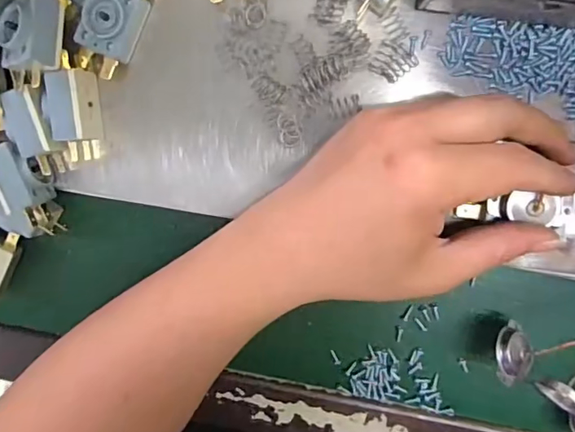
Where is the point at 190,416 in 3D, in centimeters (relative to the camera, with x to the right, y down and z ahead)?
(-5.8, 11.7, 29.8)

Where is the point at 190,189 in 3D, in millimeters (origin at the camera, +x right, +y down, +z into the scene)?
(-55, -15, 279)

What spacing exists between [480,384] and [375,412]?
67 millimetres

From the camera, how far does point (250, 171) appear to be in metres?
0.272

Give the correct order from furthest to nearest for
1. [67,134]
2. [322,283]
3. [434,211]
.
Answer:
[67,134]
[322,283]
[434,211]

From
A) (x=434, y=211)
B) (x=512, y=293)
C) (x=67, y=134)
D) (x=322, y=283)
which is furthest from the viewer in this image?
(x=512, y=293)

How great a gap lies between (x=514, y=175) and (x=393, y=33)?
10.4 centimetres

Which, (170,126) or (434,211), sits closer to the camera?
(434,211)

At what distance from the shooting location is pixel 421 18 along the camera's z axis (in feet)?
0.852

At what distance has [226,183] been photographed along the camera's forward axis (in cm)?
27.5

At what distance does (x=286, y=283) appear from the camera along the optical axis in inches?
9.04

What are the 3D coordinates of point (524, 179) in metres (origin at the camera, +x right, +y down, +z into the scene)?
(0.096, -0.015, 0.205)

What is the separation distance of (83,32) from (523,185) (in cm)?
22.5

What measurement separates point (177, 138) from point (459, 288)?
190 millimetres

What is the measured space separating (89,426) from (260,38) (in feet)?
0.729

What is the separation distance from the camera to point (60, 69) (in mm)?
249

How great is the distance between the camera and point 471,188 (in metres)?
0.198

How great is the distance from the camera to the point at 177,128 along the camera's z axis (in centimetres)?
27.8

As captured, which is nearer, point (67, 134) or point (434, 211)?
point (434, 211)

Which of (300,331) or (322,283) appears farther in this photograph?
(300,331)

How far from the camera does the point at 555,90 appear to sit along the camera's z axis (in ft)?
0.861

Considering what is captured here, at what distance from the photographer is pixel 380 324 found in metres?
0.312

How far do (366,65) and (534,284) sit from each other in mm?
161
